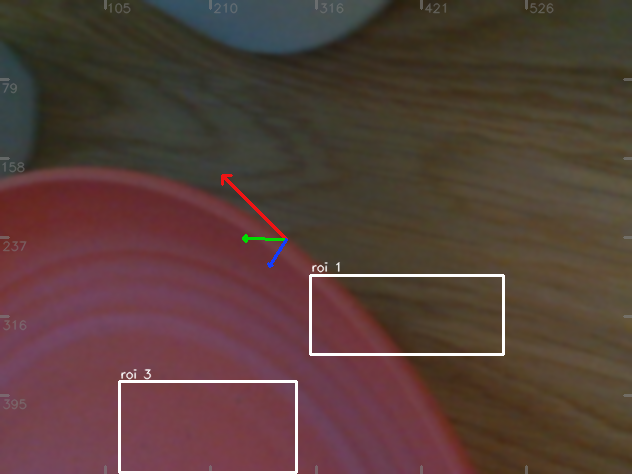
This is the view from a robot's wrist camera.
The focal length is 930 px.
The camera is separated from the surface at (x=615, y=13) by 231 mm.
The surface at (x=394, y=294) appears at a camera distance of 241 mm.
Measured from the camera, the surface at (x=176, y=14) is 235 mm away.
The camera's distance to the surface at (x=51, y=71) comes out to 296 mm.
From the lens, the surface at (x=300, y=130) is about 259 mm away.
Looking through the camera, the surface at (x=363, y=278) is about 245 mm away.
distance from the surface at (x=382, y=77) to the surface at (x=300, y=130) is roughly 26 mm
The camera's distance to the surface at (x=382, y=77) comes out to 252 mm.
